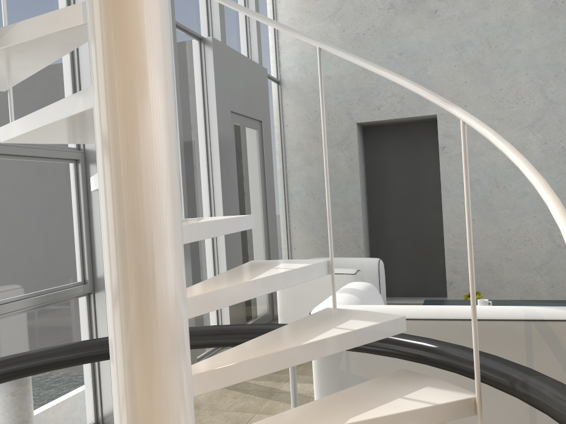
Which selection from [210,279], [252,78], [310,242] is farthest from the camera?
[310,242]

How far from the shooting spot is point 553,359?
2299 mm

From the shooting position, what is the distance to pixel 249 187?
17.5ft

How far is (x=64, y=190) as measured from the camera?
301 cm

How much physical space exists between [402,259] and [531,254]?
1431 millimetres

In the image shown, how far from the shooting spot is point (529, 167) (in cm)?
136

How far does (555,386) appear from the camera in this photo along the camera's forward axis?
1490 millimetres

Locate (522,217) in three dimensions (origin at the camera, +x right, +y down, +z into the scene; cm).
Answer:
(253, 6, 575)

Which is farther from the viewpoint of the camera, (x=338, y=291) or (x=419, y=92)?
(x=338, y=291)

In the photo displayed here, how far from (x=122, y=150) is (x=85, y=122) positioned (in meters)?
0.52

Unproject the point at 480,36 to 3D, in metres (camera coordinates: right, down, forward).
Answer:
(2.12, -1.89, 5.81)

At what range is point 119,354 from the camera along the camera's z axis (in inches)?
51.1

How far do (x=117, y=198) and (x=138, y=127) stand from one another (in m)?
0.18

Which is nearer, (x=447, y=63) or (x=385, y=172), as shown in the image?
(x=447, y=63)

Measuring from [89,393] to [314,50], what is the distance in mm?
4670

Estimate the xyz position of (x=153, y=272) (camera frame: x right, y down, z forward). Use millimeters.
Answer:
(-309, 145, 1288)

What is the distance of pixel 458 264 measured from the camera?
5.98 meters

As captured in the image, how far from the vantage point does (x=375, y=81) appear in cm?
619

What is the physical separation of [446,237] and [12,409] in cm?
467

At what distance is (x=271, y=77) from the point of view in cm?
627

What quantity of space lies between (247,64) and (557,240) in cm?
367

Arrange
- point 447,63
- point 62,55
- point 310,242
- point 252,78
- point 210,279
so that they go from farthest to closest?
point 310,242
point 447,63
point 252,78
point 210,279
point 62,55

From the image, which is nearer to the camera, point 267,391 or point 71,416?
point 71,416
